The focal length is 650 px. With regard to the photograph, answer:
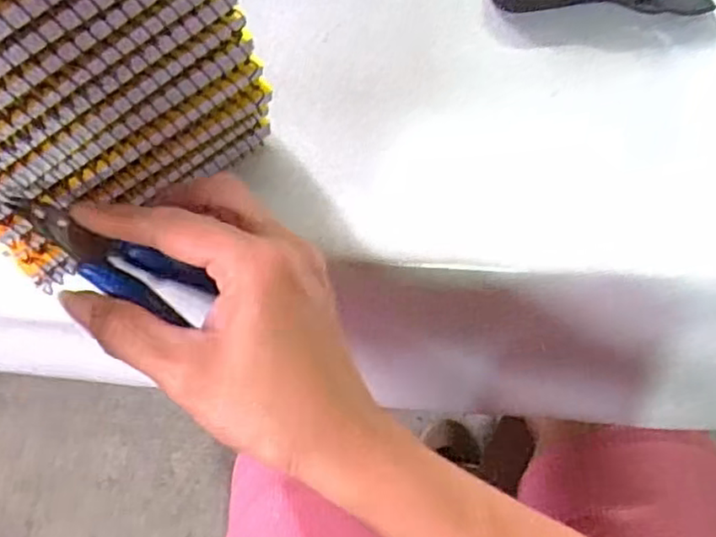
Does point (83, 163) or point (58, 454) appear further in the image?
point (58, 454)

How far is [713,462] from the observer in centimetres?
45.4

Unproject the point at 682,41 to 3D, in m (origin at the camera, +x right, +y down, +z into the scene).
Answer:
(0.174, -0.122, 0.355)

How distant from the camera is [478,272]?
31.1 cm

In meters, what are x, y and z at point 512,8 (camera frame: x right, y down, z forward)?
(0.084, -0.141, 0.357)

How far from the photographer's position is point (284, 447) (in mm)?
214

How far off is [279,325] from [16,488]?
0.97m

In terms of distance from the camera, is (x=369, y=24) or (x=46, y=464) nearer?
(x=369, y=24)

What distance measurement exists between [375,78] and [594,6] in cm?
12.7

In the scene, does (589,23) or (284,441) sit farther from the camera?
(589,23)

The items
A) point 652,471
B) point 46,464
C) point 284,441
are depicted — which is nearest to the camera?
point 284,441

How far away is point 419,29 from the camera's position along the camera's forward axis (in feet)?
1.16

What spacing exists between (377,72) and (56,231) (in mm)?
187

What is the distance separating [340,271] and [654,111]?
0.19 meters

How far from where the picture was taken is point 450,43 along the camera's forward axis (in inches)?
13.86

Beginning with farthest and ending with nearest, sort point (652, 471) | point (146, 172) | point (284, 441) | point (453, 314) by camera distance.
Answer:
1. point (652, 471)
2. point (453, 314)
3. point (146, 172)
4. point (284, 441)

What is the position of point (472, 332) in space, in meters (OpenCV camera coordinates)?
(0.061, 0.034, 0.350)

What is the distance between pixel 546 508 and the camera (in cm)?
46.7

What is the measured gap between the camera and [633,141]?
345mm

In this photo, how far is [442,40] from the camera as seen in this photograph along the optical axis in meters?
0.35

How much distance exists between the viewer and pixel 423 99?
13.42 inches

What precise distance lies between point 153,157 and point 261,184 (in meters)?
0.06
